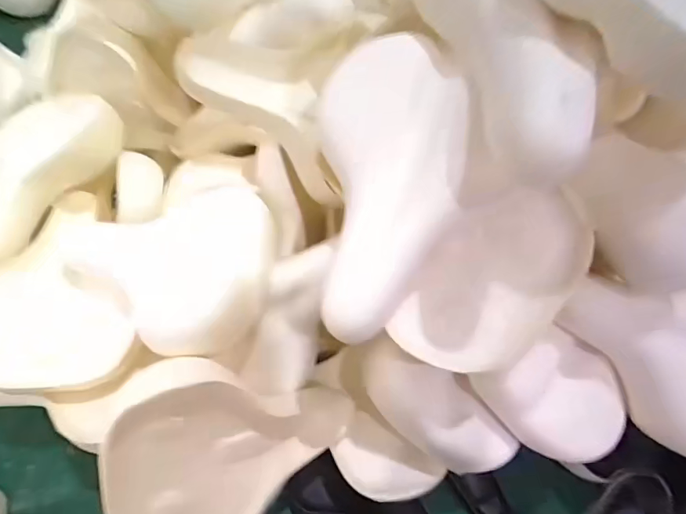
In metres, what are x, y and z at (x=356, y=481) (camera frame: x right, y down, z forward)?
(0.014, 0.255, 0.500)

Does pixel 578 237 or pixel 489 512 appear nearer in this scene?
pixel 578 237

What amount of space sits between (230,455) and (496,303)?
0.29m

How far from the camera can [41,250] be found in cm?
50.0

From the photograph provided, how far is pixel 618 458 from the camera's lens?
0.50 m

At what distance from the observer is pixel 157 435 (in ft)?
1.24

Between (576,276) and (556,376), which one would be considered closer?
(576,276)

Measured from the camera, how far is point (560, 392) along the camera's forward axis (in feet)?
1.53

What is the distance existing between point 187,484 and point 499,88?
41.9 cm

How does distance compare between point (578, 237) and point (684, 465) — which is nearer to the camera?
point (578, 237)

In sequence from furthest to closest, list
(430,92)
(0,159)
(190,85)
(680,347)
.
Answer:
(0,159), (680,347), (190,85), (430,92)

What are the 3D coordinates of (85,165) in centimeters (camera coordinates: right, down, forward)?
(-33.8, -12.0, 54.5)

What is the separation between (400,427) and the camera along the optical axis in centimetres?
46.4

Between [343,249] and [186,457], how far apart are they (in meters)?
0.24

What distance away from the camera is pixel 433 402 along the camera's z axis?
44.8 centimetres

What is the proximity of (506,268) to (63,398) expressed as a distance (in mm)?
471

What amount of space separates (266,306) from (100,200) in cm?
30.4

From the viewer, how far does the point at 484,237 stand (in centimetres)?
39.4

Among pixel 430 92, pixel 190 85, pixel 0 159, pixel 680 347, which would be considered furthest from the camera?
pixel 0 159

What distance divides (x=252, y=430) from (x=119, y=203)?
12.83 inches

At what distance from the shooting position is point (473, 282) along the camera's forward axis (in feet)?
1.31

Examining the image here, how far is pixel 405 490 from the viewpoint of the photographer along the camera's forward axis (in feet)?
1.64

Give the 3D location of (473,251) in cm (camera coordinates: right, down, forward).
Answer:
(11.3, -0.5, 39.6)
